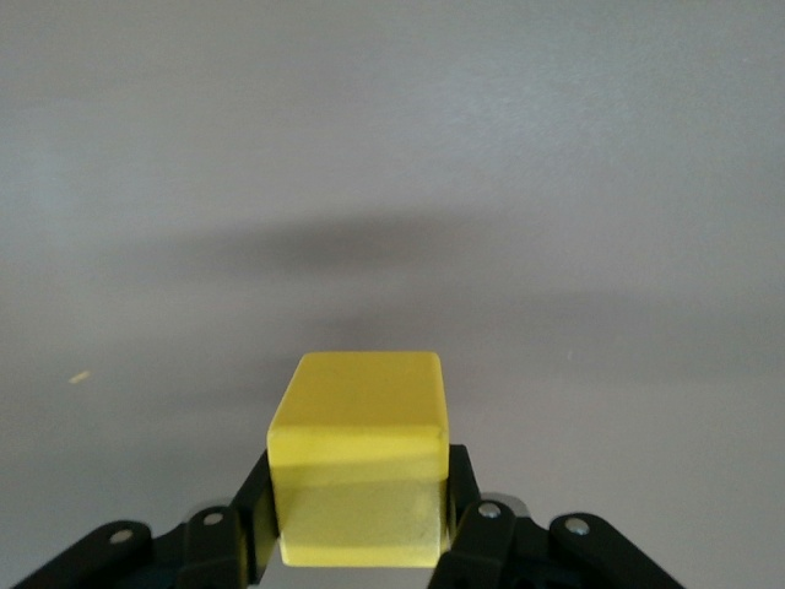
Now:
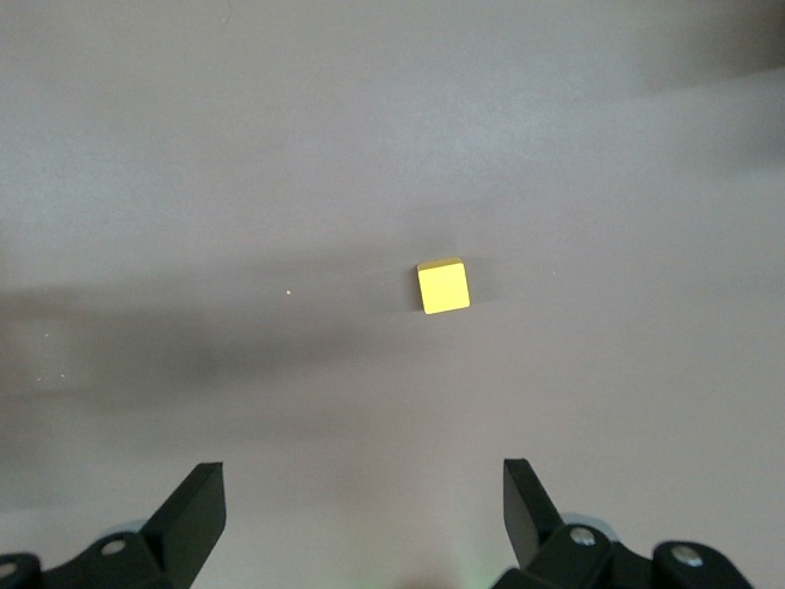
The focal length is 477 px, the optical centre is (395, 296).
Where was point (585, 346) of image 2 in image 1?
[619, 491]
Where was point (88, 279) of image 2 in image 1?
out of view
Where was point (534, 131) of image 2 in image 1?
[522, 73]
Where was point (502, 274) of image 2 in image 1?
[459, 357]
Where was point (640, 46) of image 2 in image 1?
out of view
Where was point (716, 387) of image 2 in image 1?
out of view
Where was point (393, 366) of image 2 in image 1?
hidden
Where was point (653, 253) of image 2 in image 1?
[765, 324]
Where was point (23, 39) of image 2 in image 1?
out of view
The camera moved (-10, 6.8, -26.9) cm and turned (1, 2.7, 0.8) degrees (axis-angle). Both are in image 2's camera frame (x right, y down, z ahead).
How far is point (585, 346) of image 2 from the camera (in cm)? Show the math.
Match in image 1: (619, 491)
Lens distortion: small
With the camera's turn undone = (619, 491) rotated by (-1, -2.7, -0.8) degrees = (596, 494)
Shift in y = 494 - 346 = 148 px
Pixels from centre = 494 - 296 = 198 px
Depth = (focal length × move down - pixels from centre × move ahead) / shift = (477 × 6.8 - 198 × (-26.9)) / 148 = (3243.6 - (-5326.2)) / 148 = 8569.8 / 148 = 57.9 cm
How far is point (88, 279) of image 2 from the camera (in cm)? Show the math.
Match in image 1: out of view, so can't triangulate
Depth by eye ≈ 57.9 cm
